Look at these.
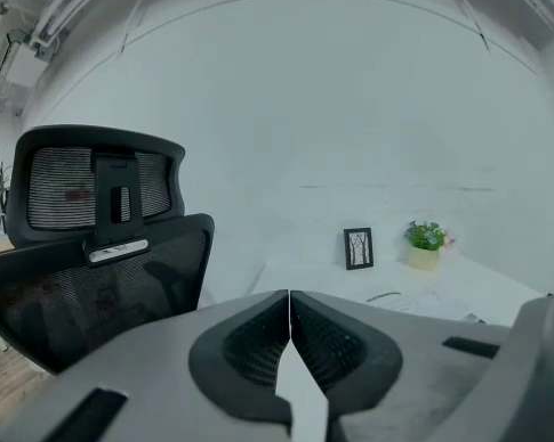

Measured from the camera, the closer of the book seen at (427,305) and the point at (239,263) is the book seen at (427,305).
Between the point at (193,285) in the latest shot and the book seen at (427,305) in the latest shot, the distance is 24.9 inches.
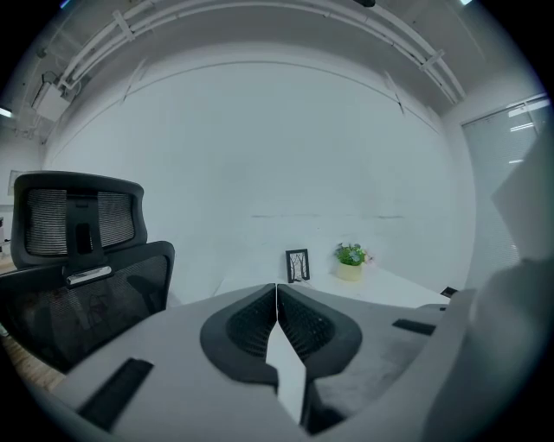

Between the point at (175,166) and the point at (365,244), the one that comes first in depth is the point at (175,166).
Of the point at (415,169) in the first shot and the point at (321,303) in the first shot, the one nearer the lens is the point at (321,303) in the first shot.
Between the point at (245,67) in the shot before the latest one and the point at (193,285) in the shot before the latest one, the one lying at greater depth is the point at (245,67) in the shot before the latest one.
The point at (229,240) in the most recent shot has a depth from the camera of 23.6 inches.
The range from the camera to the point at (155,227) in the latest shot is 22.0 inches.
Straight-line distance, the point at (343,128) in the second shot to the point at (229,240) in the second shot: 36.1 inches.
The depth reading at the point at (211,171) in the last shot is 23.1 inches.
